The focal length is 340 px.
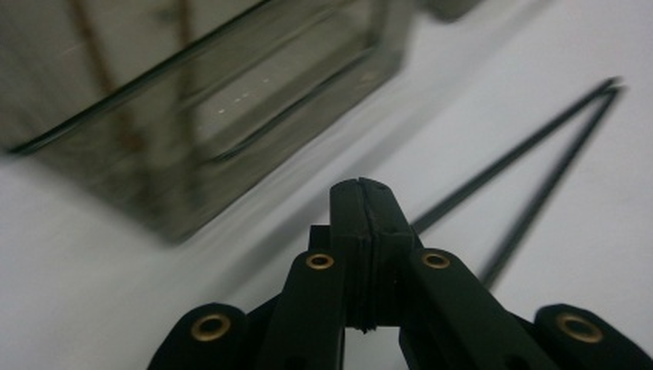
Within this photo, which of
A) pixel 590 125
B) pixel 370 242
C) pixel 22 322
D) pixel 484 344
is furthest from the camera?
pixel 590 125

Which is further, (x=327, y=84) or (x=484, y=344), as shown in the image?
(x=327, y=84)

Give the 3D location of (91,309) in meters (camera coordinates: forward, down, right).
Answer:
(0.133, 0.050, -0.094)

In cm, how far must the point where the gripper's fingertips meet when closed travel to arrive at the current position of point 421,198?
4.7

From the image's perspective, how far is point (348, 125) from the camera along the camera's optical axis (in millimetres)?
165

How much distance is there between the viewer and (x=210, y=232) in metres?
0.14

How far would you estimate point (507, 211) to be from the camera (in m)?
0.14

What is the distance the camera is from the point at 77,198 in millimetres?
154

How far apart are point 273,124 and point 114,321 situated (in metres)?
0.10

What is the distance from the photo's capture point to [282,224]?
0.14m

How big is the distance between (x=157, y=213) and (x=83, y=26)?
0.16m

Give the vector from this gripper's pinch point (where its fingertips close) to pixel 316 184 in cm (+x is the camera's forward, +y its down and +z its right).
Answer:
(3.9, -0.8, -1.4)

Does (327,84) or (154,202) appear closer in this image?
(154,202)

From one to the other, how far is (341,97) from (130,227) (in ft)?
0.36

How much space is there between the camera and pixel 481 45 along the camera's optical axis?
18.4 cm

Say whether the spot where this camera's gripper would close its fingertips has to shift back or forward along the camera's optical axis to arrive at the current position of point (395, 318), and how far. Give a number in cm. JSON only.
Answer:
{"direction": "back", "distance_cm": 3.9}

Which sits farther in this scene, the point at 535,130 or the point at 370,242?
the point at 535,130

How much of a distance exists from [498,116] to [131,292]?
0.18 metres

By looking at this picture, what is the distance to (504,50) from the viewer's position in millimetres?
182

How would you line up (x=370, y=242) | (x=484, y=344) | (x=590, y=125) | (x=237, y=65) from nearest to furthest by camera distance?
(x=484, y=344)
(x=370, y=242)
(x=237, y=65)
(x=590, y=125)

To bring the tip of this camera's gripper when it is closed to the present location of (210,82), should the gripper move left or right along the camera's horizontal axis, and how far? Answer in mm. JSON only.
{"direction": "left", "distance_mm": 42}

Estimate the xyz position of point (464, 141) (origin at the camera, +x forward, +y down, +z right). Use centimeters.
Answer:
(15.9, -2.1, 6.6)

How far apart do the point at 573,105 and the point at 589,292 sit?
91mm

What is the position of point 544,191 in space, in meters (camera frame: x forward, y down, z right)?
(0.147, 0.003, 0.096)

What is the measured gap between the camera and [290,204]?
149 mm

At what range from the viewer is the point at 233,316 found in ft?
0.19

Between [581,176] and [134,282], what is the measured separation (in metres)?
0.20
